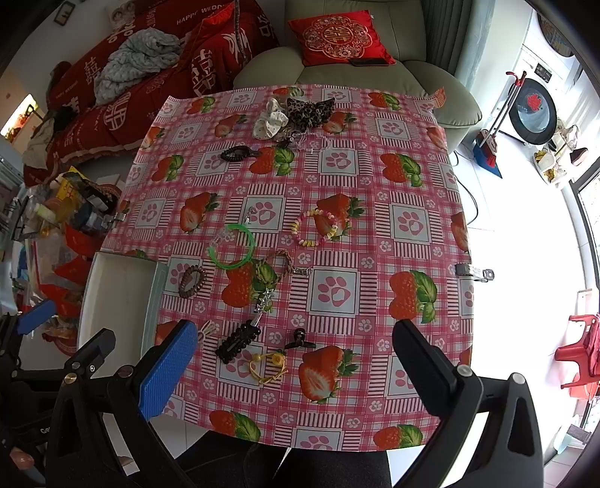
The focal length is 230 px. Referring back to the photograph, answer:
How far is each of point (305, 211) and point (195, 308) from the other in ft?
0.80

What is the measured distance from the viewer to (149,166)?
0.48 m

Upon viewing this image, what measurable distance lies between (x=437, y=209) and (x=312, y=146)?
0.27 meters

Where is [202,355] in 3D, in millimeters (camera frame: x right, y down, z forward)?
(-145, 157, 322)

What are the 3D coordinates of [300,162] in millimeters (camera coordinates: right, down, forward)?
(12, -179, 418)

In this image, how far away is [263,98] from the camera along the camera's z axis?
50.8 cm

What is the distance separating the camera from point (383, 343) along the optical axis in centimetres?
30.1

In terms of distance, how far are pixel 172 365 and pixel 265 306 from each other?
256mm

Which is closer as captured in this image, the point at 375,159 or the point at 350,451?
the point at 350,451

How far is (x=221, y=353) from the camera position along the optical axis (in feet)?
1.04

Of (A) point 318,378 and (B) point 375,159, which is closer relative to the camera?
(A) point 318,378

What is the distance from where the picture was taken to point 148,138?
0.50 m

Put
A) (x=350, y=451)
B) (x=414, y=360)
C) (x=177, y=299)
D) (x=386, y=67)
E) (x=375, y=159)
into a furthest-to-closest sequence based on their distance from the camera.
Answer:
1. (x=386, y=67)
2. (x=375, y=159)
3. (x=177, y=299)
4. (x=350, y=451)
5. (x=414, y=360)

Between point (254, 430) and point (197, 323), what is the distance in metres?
0.19

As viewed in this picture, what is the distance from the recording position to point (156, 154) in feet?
1.59

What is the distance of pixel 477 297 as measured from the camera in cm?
82.5

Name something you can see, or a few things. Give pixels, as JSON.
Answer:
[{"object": "silver star-charm strand", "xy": [265, 300]}]

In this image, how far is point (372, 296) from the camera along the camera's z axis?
32.5cm
